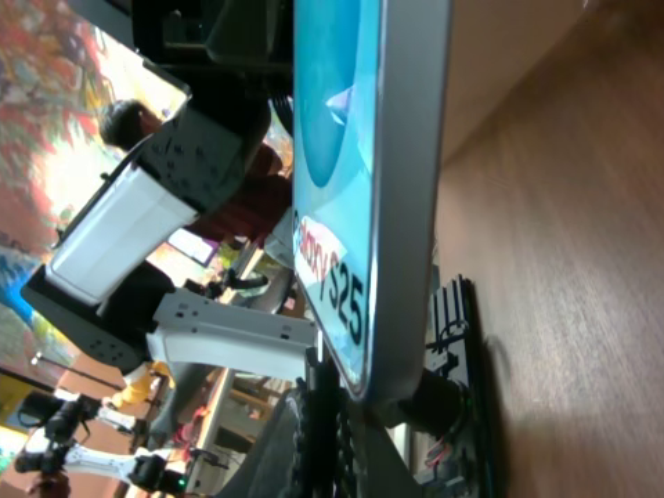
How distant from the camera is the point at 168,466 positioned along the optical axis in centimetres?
131.1

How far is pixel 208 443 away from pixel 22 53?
2.286 m

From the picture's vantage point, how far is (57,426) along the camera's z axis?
3.230ft

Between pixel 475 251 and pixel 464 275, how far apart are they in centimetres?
4.0

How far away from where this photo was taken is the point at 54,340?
3717mm

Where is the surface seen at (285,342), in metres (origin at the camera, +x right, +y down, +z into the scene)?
(-0.044, 0.089, 0.428)

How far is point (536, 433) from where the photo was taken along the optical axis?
0.418m

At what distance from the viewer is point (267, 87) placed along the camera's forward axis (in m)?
0.255

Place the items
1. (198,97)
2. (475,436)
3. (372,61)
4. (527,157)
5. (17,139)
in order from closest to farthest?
1. (372,61)
2. (198,97)
3. (475,436)
4. (527,157)
5. (17,139)

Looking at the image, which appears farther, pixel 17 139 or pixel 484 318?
pixel 17 139

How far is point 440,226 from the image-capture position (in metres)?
0.792

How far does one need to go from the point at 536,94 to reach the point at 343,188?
0.769 m

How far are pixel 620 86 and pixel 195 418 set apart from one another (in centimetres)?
150.9

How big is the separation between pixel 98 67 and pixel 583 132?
2506 millimetres

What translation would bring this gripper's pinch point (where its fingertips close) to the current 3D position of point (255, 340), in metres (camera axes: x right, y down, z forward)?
(-0.072, 0.052, 0.329)

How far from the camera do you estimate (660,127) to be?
46.5cm

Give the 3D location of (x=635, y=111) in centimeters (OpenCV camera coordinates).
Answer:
(34.6, -15.7, 50.8)

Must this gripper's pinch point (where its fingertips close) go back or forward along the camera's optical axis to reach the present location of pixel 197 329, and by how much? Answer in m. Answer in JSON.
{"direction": "forward", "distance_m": 0.326}

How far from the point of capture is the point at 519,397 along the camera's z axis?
0.457 metres

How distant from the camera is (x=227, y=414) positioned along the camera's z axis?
4.928 ft

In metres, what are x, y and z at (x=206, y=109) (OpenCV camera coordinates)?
(-0.071, -0.079, 0.253)

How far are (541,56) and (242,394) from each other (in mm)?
1381

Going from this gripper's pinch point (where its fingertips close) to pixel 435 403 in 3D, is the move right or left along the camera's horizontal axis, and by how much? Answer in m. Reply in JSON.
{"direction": "right", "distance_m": 0.107}

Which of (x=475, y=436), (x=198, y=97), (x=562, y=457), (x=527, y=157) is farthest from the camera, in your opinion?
(x=527, y=157)

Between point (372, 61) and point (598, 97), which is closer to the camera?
point (372, 61)

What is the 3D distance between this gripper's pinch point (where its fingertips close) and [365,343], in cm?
4.6

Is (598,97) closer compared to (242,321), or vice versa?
(242,321)
